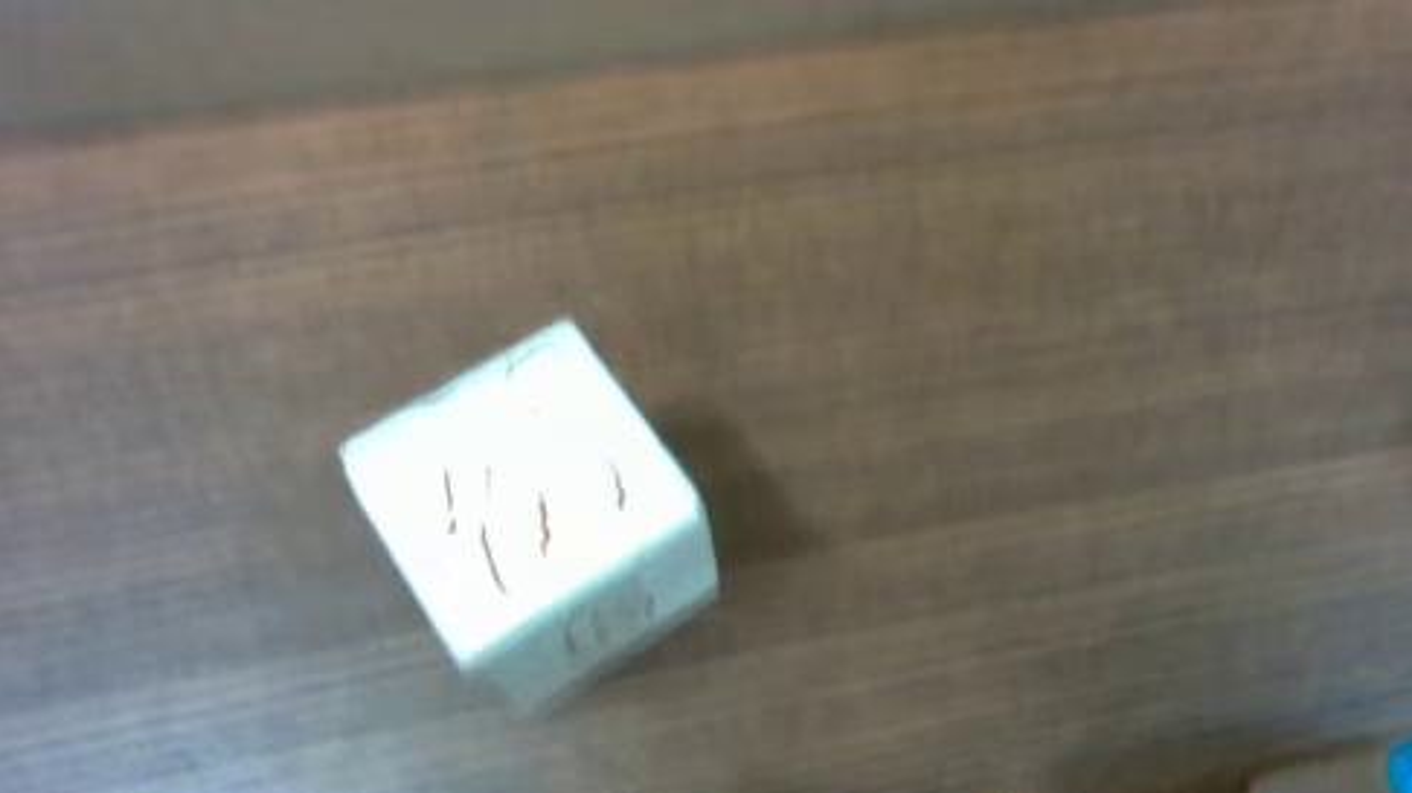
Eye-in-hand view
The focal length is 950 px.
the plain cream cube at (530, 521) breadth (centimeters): 3.1
